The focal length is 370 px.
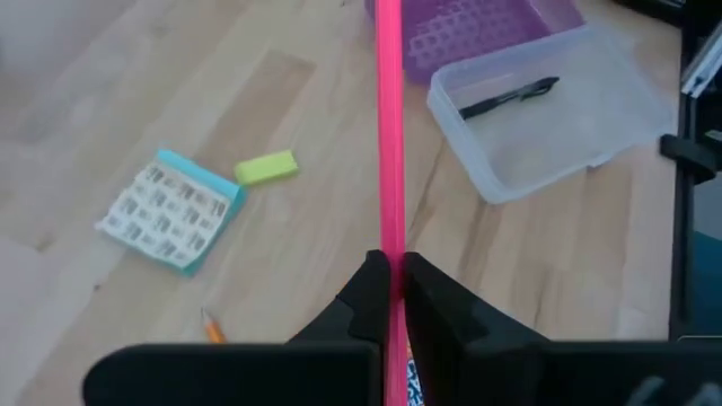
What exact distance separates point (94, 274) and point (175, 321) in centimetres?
6.8

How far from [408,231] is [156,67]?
0.269m

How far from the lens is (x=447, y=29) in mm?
386

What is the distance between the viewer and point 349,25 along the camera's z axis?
0.378 m

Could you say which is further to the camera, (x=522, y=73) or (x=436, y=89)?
(x=522, y=73)

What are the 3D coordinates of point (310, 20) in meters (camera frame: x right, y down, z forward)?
(-0.055, -0.191, 0.373)

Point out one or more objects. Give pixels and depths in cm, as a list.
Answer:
- black pen [508, 97]: 36.1 cm
- pink-red pen [389, 135]: 10.2 cm
- tiny yellow eraser [267, 168]: 29.7 cm

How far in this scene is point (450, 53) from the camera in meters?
0.375

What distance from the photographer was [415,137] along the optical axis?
336 millimetres

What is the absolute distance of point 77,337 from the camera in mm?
238

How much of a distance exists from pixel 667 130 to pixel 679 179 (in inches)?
2.40

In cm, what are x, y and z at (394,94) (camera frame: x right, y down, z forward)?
(0.8, -3.1, 10.2)

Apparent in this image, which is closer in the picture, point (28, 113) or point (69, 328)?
point (69, 328)

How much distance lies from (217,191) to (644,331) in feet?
1.180

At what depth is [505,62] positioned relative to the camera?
35.9cm

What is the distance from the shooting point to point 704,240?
33.9cm

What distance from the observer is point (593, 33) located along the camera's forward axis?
372 mm

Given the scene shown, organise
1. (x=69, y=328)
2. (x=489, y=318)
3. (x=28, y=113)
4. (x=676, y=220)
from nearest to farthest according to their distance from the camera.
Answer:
(x=489, y=318) → (x=69, y=328) → (x=28, y=113) → (x=676, y=220)
